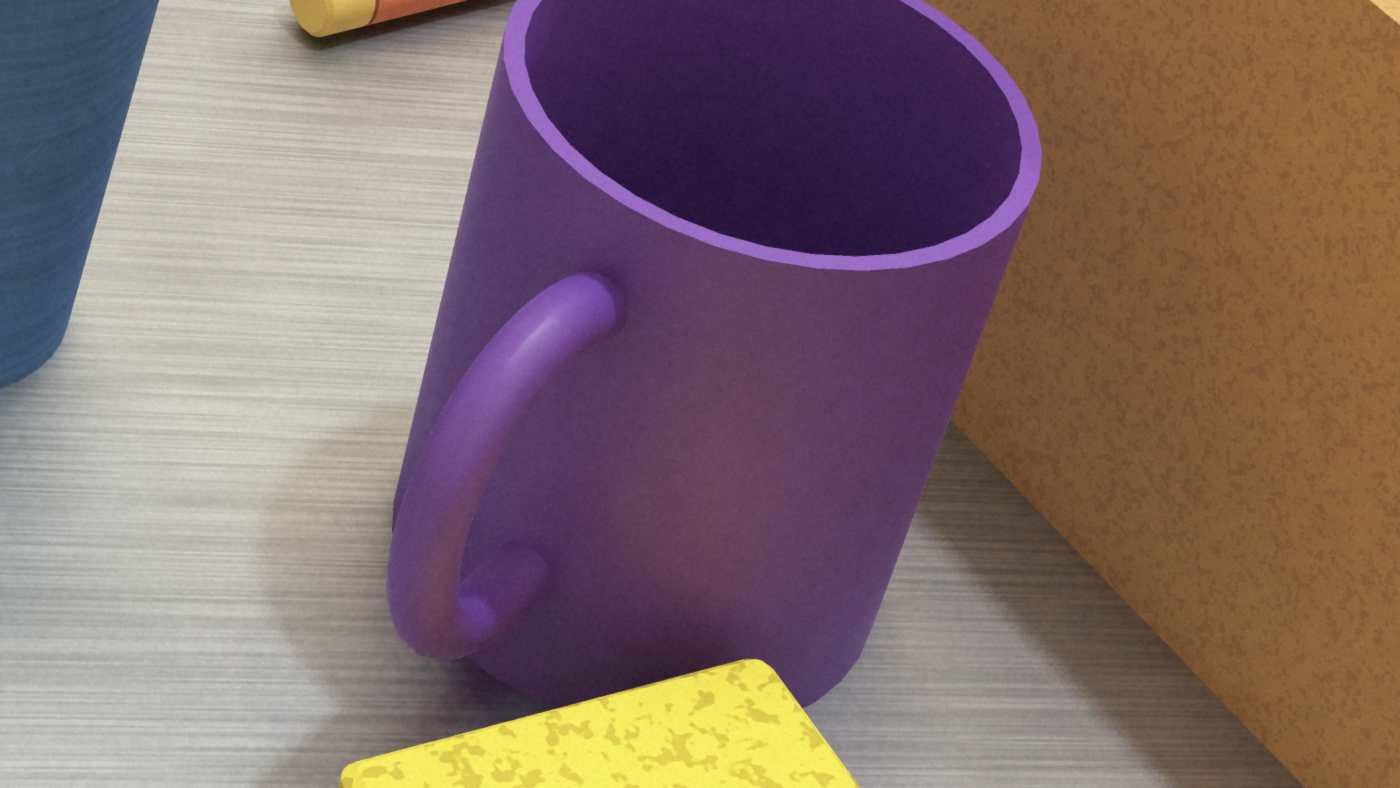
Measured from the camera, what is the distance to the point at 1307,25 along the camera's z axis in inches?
19.21

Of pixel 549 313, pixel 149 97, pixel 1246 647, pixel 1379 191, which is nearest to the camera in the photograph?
pixel 549 313

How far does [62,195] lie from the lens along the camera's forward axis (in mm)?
502

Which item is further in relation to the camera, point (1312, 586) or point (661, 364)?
point (1312, 586)

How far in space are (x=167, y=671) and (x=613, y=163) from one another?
0.107m

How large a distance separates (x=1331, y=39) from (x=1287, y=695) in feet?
0.353

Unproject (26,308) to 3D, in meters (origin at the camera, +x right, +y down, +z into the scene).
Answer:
(-0.105, -0.013, 0.516)

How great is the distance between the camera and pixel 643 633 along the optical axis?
0.489 meters

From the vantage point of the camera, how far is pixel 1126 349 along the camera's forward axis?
53.6cm

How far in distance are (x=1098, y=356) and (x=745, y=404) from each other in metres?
0.101

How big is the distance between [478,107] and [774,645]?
0.158 m

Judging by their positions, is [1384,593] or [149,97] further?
[149,97]

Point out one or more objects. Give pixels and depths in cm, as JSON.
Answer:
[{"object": "mug", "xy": [698, 349], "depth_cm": 45.5}]

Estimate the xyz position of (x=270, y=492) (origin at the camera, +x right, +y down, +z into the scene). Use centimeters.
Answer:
(-6.8, 1.6, 52.3)

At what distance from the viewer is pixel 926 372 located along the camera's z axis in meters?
0.471

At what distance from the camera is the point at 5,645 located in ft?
1.592

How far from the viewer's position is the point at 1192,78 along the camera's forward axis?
20.06 inches

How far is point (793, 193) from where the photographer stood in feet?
1.733
